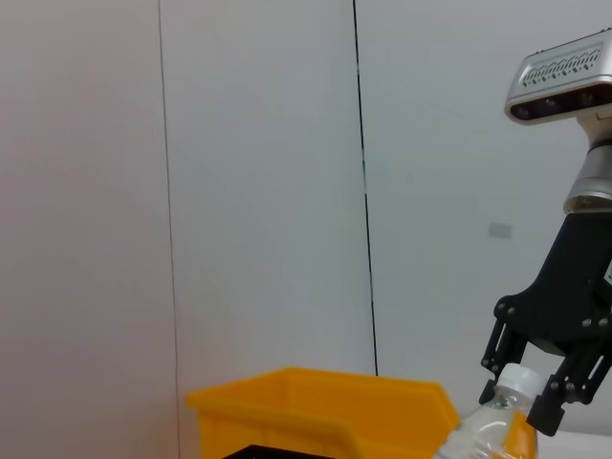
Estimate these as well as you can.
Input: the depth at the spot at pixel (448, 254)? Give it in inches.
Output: Approx. 32.9 in
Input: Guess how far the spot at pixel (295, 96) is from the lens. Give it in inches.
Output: Approx. 30.8 in
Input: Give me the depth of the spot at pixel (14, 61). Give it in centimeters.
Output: Approx. 46.8 cm
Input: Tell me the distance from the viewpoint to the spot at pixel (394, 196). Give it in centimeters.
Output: Approx. 87.8 cm
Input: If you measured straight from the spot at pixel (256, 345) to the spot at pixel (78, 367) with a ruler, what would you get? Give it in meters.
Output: Approx. 0.231 m
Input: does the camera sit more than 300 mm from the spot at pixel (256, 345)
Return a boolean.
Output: True
